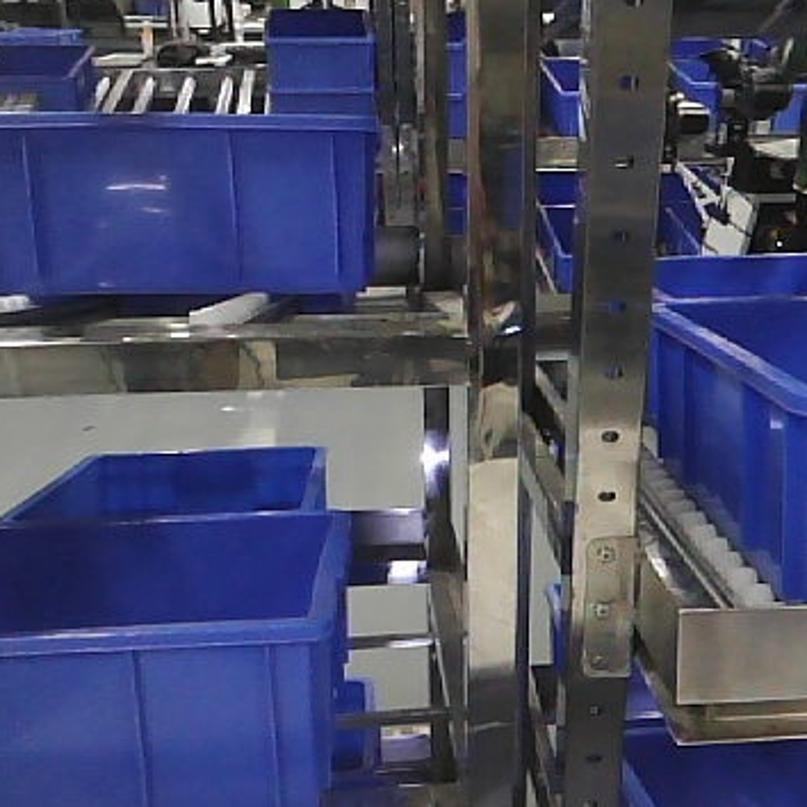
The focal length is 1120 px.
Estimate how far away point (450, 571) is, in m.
1.600
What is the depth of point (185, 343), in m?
0.750
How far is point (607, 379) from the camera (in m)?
0.812
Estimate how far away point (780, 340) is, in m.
1.160
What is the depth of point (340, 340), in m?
0.760
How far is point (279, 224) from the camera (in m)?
1.129
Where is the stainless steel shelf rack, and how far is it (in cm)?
(575, 646), 90.2 cm
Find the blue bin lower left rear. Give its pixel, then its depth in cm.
(213, 482), 158.4 cm
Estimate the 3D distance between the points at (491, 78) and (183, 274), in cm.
53.8
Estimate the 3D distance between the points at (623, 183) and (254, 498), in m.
0.957
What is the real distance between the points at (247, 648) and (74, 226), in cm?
53.0
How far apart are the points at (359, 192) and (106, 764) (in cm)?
61.0
